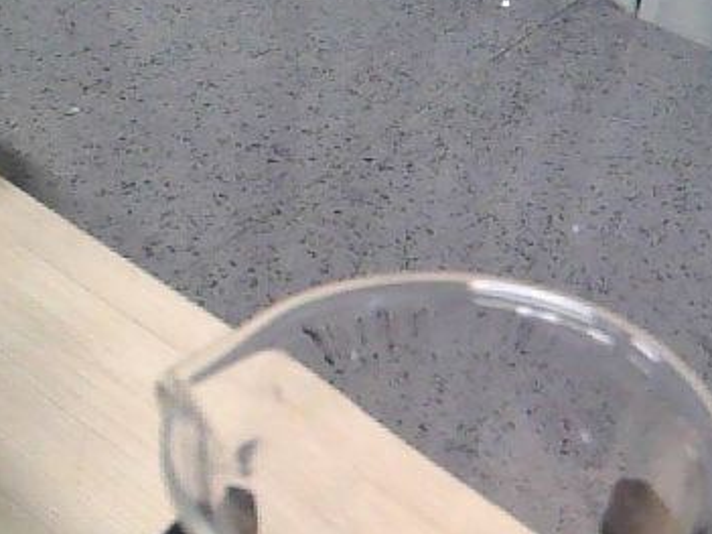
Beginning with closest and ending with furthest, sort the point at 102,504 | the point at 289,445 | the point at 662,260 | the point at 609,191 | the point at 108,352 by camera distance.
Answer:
the point at 289,445, the point at 102,504, the point at 108,352, the point at 662,260, the point at 609,191

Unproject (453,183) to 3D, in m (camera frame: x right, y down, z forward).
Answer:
(0.039, -0.033, 0.394)

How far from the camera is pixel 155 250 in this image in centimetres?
34.5

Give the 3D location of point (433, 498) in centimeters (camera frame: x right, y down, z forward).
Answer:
(1.0, 2.9, 12.5)

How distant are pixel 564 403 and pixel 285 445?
0.107ft

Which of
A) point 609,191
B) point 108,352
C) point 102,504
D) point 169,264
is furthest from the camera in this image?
point 609,191

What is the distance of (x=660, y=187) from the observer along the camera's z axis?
1.335 ft

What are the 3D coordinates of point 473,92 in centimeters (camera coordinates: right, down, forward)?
(5.3, -7.9, 44.7)

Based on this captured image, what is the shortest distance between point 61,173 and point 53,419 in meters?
0.130

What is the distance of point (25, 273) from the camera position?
305 mm

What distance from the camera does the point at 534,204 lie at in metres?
0.389

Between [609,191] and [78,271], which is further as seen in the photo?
[609,191]

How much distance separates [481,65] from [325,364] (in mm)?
373

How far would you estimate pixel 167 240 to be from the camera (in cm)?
34.9

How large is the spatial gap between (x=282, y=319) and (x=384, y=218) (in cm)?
26.5

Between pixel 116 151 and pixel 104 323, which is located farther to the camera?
pixel 116 151

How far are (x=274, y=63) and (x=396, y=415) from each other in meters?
0.345

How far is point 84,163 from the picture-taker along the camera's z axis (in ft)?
1.234

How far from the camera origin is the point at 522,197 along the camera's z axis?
39.2 cm

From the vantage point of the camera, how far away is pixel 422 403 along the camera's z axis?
120mm

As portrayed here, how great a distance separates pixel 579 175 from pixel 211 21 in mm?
184

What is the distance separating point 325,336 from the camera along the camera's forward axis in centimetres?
11.1

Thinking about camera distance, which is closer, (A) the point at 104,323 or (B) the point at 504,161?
(A) the point at 104,323
